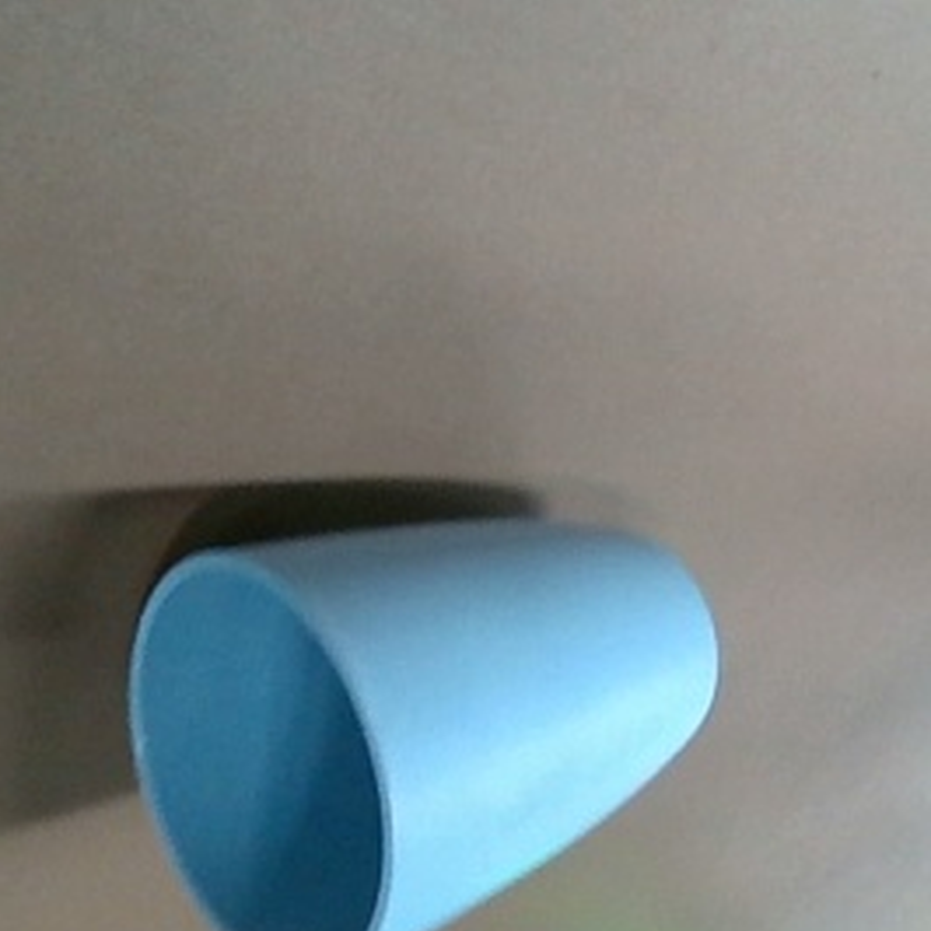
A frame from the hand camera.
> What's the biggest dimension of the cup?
10.8 centimeters.
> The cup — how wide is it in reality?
7.0 centimeters.
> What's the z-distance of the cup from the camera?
21.1 centimeters.
